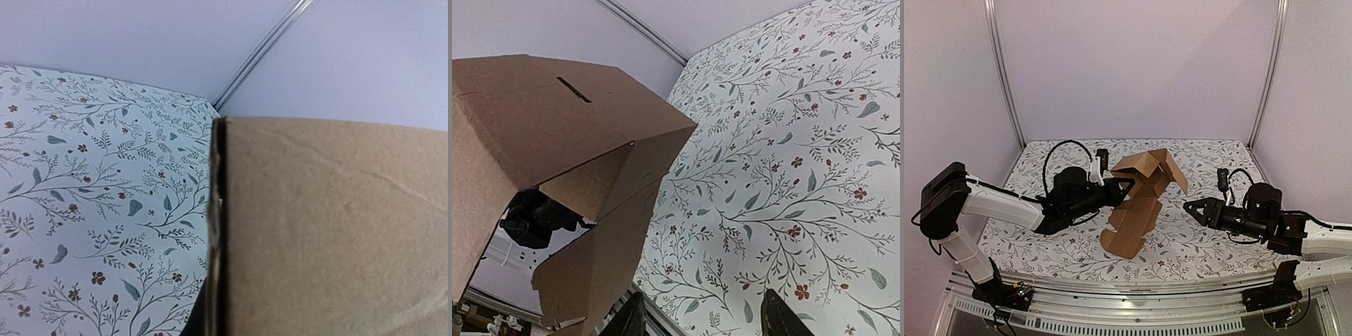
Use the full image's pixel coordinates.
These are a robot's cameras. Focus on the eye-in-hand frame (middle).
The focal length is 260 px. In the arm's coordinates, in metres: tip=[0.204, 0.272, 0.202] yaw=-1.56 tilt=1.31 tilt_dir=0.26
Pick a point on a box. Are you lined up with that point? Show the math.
Box: pixel (560, 138)
Where the gripper would land if it went straight down: (842, 325)
Offset right in the picture ≈ -0.009 m
Offset up in the picture ≈ 0.047 m
Picture right, in the arm's axes = (cos(yaw), sin(yaw)) = (cos(-1.56), sin(-1.56)) = (0.011, -1.000)
Picture up, in the arm's axes = (-sin(yaw), cos(yaw)) = (1.000, 0.011)
Move = offset right × picture right + offset up × picture up = -0.009 × (0.011, -1.000) + 0.047 × (1.000, 0.011) = (0.047, 0.010) m
Target = tip + move = (0.204, 0.272) + (0.047, 0.010) = (0.251, 0.282) m
Length of the move = √(0.047² + 0.010²) = 0.048 m
Lined up (within 0.02 m)? 0.048 ≥ 0.02, so no
